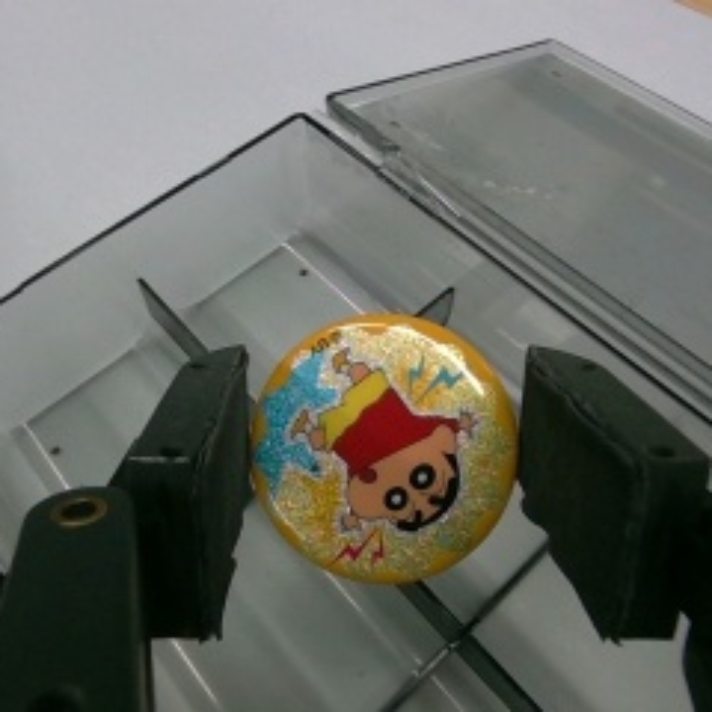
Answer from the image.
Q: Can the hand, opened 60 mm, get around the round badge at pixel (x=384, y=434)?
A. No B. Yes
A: B
